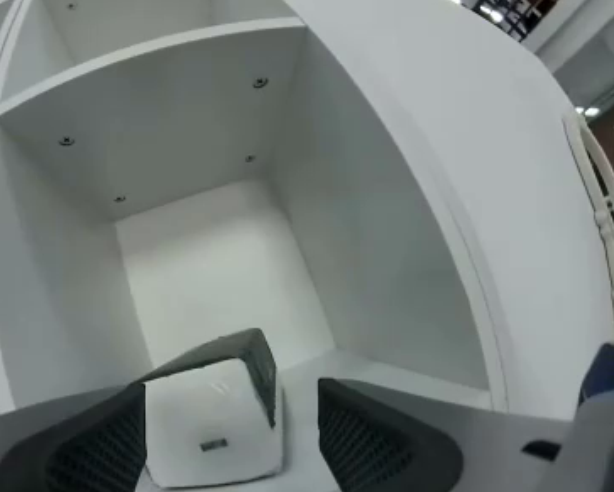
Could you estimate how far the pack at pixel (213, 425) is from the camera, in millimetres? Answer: Around 114 millimetres.
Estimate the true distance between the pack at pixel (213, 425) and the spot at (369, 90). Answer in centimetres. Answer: Best guess: 23 centimetres.
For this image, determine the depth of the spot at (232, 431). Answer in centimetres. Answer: Looks like 11 centimetres.
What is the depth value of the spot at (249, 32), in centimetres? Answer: Somewhere near 16 centimetres.
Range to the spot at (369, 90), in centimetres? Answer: I'd estimate 17 centimetres.
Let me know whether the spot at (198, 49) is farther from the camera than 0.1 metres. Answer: Yes.
